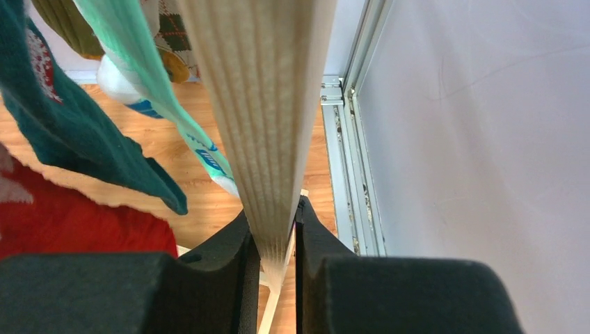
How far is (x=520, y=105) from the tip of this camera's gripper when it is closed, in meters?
0.19

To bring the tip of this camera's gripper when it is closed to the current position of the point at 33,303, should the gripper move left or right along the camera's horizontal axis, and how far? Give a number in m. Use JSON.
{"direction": "left", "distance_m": 0.021}

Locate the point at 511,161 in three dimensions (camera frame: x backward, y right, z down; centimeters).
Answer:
(-22.3, 16.5, -0.3)

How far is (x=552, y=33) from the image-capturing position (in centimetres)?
18.7

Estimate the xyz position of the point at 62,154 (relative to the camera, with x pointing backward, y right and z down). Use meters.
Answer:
(-0.144, -0.111, -0.005)

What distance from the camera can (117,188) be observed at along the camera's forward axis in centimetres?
45.0

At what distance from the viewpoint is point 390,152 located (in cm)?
45.2

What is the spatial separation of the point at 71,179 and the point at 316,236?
499 mm

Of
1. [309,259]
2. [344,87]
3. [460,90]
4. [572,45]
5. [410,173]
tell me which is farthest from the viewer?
[344,87]

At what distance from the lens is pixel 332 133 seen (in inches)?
20.94

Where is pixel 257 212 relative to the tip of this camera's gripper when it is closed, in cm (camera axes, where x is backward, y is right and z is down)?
(6.4, -0.4, -0.6)

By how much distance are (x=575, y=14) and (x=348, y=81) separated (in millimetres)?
403

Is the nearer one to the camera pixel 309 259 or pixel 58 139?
pixel 309 259

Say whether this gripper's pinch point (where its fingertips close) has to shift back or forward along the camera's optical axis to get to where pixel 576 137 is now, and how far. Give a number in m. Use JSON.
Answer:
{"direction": "forward", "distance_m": 0.026}

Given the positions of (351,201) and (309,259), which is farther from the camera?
(351,201)

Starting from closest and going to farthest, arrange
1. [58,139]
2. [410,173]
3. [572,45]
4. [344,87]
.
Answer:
[58,139]
[572,45]
[410,173]
[344,87]

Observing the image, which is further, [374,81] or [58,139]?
[374,81]

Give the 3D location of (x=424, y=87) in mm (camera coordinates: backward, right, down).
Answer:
(-347, 154, -91)

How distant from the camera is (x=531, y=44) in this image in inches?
7.97

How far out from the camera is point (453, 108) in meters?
0.29

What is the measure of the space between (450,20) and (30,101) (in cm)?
33.4

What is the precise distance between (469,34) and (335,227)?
0.29 metres

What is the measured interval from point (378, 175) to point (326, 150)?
0.10 m

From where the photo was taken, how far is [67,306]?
3.0 centimetres

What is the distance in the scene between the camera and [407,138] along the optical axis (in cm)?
39.5

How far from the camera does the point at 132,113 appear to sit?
0.51 meters

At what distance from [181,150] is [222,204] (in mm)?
118
